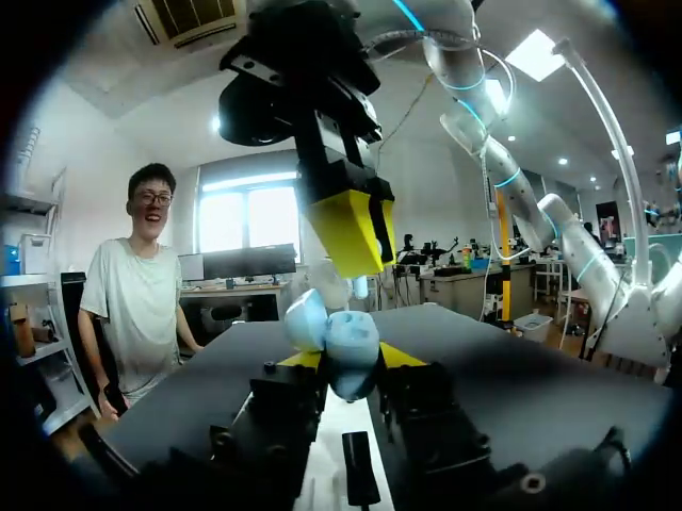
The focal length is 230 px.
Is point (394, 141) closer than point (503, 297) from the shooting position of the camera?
No

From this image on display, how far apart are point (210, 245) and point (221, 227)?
29.6cm

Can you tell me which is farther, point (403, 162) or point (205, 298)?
point (403, 162)

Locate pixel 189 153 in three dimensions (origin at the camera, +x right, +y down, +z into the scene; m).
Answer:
(-2.175, -1.435, 2.178)

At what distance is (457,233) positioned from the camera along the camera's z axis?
282.9 cm

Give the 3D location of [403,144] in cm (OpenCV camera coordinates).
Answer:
(73.7, -163.5, 279.5)

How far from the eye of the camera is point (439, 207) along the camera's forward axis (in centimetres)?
282.4

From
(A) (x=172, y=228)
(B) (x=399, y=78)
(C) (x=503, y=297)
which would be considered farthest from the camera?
(A) (x=172, y=228)

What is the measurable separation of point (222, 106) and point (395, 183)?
292.7cm

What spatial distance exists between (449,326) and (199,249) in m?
3.209

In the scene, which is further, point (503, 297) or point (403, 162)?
point (403, 162)

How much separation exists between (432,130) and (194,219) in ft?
11.446

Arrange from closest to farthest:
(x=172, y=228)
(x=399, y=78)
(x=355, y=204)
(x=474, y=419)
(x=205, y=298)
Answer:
1. (x=355, y=204)
2. (x=474, y=419)
3. (x=399, y=78)
4. (x=205, y=298)
5. (x=172, y=228)

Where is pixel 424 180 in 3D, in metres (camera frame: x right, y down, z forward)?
(1.008, -1.095, 2.817)

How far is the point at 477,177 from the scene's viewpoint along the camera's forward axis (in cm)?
288.3

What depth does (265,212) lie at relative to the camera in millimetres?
2787

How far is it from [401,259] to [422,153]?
1884 mm

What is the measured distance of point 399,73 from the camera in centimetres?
157.2

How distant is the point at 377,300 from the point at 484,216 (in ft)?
6.769

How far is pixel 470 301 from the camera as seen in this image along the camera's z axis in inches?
58.74

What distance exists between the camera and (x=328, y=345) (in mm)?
99

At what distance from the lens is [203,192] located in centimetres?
263.8

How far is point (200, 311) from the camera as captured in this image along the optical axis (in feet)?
7.324
